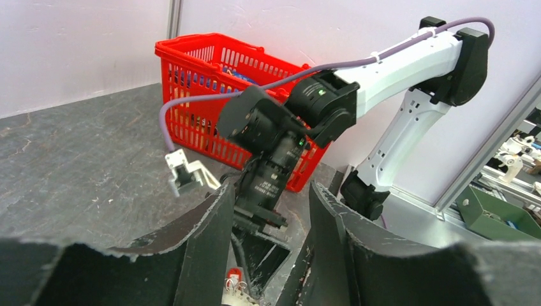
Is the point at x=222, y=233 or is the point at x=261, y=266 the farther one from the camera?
point at x=261, y=266

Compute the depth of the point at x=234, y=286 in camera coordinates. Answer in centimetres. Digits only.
44.3

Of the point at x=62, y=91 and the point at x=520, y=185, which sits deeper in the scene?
point at x=520, y=185

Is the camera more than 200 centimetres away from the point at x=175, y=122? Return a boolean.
False

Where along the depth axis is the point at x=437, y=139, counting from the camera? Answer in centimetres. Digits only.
76.9

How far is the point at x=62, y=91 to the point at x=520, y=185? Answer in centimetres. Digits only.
166.9

